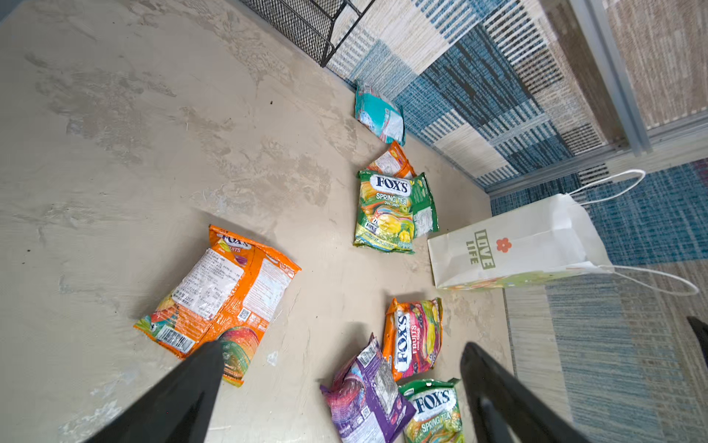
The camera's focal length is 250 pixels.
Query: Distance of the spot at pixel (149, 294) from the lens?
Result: 275 millimetres
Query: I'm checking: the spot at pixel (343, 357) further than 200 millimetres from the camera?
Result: yes
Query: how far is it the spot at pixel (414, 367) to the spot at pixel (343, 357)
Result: 142 millimetres
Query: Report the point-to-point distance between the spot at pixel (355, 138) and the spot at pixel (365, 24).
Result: 203 millimetres
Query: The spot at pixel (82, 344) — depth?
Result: 237 millimetres
